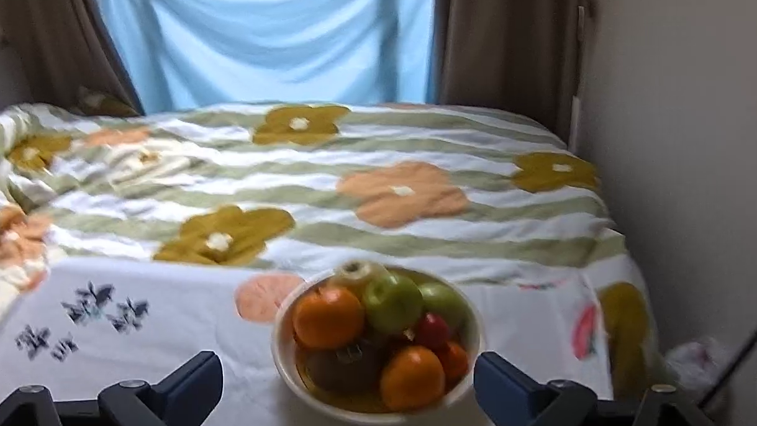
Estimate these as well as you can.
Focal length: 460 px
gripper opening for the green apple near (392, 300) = 5.1 cm
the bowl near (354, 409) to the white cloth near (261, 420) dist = 8.4 cm
